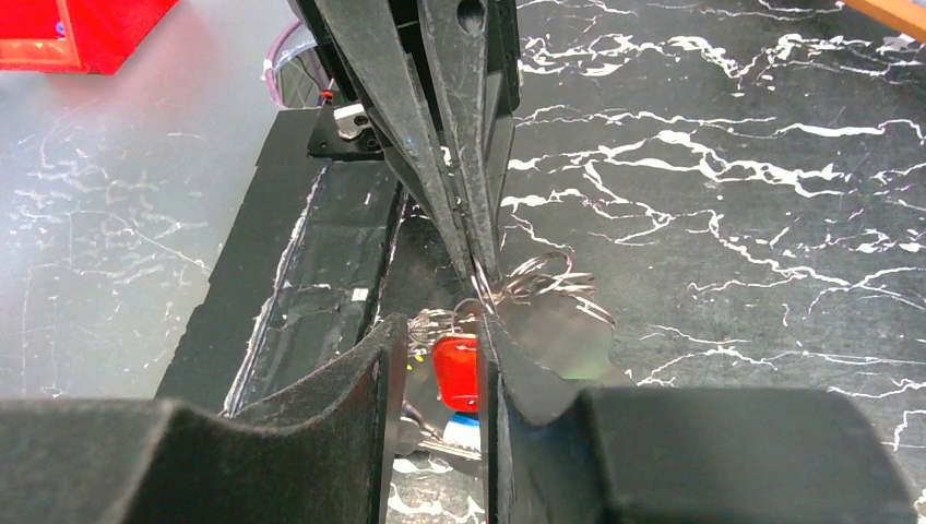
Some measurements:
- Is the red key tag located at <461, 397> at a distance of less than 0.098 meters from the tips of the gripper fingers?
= Yes
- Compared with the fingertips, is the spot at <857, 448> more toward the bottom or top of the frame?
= Bottom
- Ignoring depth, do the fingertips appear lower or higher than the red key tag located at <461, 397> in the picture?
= Higher
